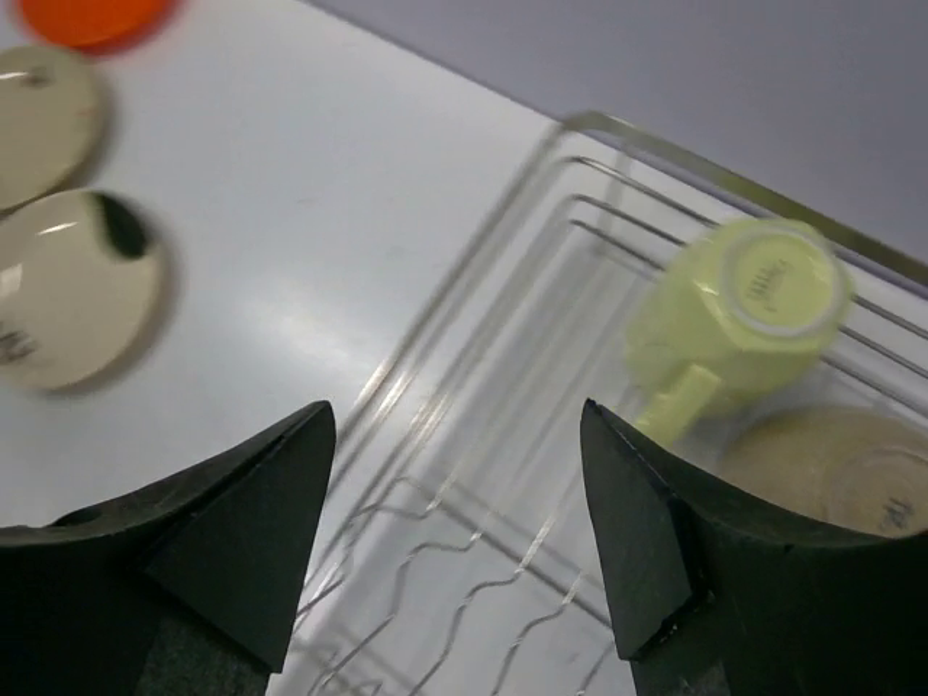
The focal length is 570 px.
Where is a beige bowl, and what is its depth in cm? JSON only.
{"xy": [838, 464], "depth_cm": 25.1}
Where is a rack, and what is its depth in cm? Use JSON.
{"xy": [456, 580], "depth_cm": 33.9}
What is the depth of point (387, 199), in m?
0.416
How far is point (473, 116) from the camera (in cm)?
42.6
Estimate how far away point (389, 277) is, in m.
0.399
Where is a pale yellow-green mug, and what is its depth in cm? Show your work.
Pixel: (748, 303)
Opposite edges: (689, 247), (764, 393)
Size in pixels = √((764 - 689)² + (393 - 247)²) = 164 px
True size ≈ 7.2 cm
Distance from the camera = focal length × true size / size in pixels = 570 × 7.2 / 164 = 25.0 cm
